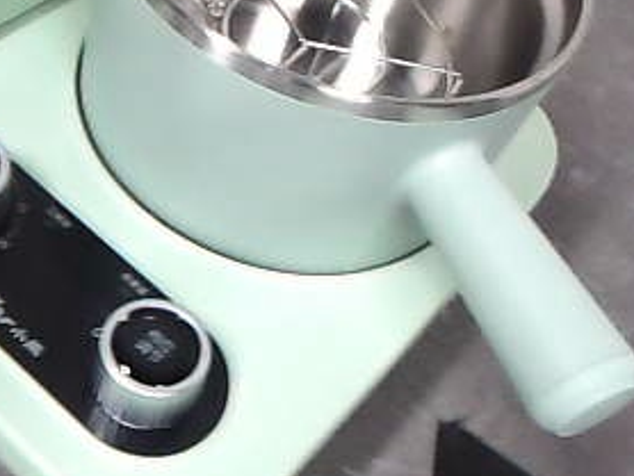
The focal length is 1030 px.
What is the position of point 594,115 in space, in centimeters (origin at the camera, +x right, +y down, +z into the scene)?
(13.6, -6.1, 52.8)

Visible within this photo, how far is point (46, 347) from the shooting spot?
303 mm

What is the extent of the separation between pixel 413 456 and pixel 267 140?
0.491 feet

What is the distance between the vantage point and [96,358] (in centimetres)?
29.2

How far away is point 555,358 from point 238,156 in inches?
4.14

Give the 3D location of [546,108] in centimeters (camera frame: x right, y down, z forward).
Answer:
(11.2, -6.4, 52.1)

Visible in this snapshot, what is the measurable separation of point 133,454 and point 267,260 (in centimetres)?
8.2

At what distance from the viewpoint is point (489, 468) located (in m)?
0.111

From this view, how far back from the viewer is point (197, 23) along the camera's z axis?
0.280 m

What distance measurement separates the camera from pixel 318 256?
0.340 m

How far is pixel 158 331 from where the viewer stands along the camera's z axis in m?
0.297

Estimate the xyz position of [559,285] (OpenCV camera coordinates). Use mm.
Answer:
(65, 13, 289)

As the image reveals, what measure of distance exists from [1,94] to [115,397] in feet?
0.421

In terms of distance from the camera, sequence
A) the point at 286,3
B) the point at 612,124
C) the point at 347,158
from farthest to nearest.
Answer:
the point at 612,124
the point at 286,3
the point at 347,158

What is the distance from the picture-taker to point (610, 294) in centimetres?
46.0

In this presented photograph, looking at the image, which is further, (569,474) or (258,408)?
(569,474)

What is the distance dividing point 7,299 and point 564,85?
12.97 inches

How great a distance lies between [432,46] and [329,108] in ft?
0.342

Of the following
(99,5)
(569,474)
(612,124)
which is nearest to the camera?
(99,5)

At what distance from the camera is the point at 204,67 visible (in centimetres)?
28.7

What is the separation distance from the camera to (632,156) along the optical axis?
51.8 centimetres

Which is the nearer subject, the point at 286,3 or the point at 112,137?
the point at 112,137

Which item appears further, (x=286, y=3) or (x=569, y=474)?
(x=569, y=474)
